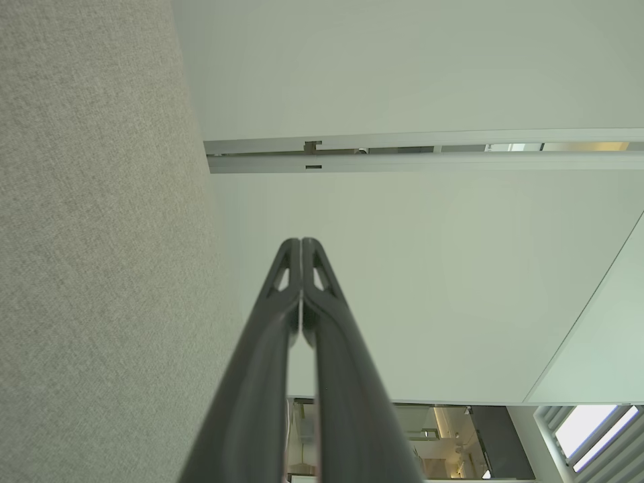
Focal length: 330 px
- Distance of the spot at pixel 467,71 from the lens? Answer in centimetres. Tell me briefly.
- 61.1 centimeters, roughly.
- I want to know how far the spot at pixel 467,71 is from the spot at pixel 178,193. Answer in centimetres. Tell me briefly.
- ~57.9 centimeters
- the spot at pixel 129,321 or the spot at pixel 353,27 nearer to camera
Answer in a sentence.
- I'd say the spot at pixel 129,321.
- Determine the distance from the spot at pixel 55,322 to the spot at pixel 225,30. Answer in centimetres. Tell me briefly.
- Straight line: 56.7 centimeters.
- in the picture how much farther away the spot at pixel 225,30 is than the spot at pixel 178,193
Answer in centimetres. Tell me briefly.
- About 25.3 centimeters further away.
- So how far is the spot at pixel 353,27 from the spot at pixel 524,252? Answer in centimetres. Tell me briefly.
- Approximately 65.4 centimeters.
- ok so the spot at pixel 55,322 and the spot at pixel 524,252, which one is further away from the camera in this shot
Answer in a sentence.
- The spot at pixel 524,252 is further away.
